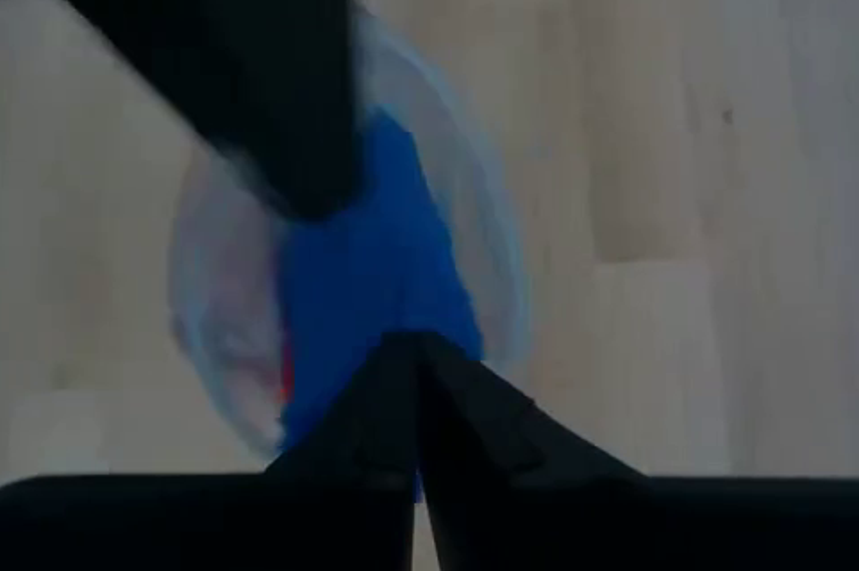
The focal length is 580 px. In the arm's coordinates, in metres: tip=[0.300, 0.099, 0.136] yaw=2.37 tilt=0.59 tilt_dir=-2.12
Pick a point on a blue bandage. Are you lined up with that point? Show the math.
Blue bandage: at (379, 272)
Spot straight below the gripper: (429, 370)
Gap right in the image ≈ -0.006 m
Gap up in the image ≈ 0.016 m
Image right, in the arm's axes = (cos(yaw), sin(yaw)) = (cos(2.37), sin(2.37)) = (-0.717, 0.697)
Image up, in the arm's axes = (-sin(yaw), cos(yaw)) = (-0.697, -0.717)
Move = gap right · image right + gap up · image up = -0.006 · (-0.717, 0.697) + 0.016 · (-0.697, -0.717) = (-0.007, -0.016) m
Target = tip + move = (0.300, 0.099) + (-0.007, -0.016) = (0.293, 0.083) m
Length of the move = √((-0.007)² + (-0.016)²) = 0.017 m
Lined up (within 0.02 m)? 0.017 < 0.02, so yes
